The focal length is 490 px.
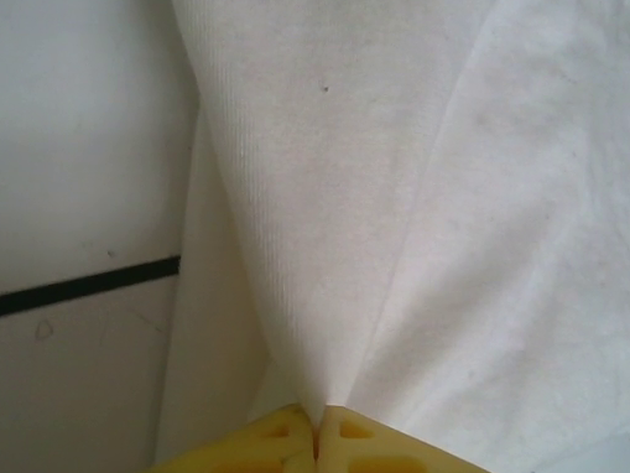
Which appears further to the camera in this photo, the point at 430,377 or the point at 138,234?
the point at 430,377

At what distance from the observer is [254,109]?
102mm

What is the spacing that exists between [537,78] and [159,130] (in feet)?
0.520

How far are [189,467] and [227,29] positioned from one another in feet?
0.271

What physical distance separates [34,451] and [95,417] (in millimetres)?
12

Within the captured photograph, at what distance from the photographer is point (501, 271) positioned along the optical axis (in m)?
0.169

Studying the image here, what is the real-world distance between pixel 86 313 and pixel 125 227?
0.062 ft

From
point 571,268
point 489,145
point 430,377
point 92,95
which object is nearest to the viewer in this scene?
point 92,95

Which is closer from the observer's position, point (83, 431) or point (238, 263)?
point (83, 431)

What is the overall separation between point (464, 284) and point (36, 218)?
0.122m

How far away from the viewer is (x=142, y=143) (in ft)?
0.339

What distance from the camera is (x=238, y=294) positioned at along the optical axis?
0.112 meters

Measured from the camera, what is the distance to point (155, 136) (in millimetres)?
105

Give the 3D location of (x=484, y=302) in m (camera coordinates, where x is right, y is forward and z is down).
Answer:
(0.056, 0.161, 0.022)

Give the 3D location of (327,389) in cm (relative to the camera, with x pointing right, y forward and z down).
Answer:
(0.3, 9.9, 3.1)

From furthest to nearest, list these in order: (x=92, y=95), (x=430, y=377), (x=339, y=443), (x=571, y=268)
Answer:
(x=571, y=268) → (x=430, y=377) → (x=92, y=95) → (x=339, y=443)

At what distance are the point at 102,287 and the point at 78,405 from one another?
2.3cm

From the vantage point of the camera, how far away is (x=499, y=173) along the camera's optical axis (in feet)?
0.578

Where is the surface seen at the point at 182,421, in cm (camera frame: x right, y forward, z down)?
(-2.8, 10.2, 4.0)

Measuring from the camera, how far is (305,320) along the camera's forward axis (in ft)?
0.331

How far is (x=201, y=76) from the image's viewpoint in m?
0.101

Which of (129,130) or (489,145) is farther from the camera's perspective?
(489,145)

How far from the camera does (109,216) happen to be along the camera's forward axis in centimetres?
9.8
